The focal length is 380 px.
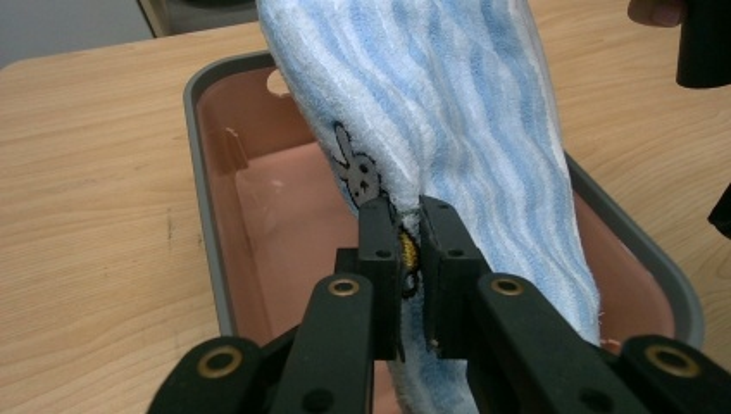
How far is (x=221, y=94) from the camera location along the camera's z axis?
26.4cm

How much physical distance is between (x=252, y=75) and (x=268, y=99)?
2.3cm

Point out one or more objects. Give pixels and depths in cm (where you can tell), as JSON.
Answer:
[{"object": "towel", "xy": [449, 111]}, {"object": "bin", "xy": [204, 163], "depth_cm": 20.5}]

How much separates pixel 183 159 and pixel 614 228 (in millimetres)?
316

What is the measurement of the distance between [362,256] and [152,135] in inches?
13.10

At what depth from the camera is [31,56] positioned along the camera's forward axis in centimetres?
113.1

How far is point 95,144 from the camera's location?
0.33 m

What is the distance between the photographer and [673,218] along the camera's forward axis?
0.29 metres

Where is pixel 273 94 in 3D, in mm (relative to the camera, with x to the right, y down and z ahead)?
(-71, -87, 287)

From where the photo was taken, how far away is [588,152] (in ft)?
1.10

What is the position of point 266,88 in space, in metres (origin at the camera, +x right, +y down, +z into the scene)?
(-0.075, -0.089, 0.281)

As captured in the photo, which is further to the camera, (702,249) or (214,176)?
(702,249)

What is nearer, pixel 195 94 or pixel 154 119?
pixel 195 94

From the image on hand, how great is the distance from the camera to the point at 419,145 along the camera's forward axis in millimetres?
121

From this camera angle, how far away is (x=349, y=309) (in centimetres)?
6.5

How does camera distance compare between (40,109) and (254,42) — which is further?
(254,42)

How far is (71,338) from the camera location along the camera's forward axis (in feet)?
0.75

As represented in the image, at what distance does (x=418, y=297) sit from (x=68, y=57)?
0.50m
